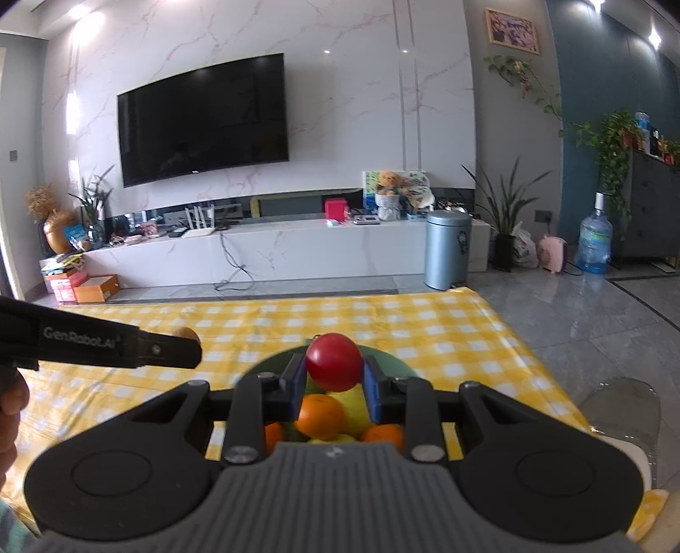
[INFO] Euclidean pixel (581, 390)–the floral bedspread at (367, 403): not in view
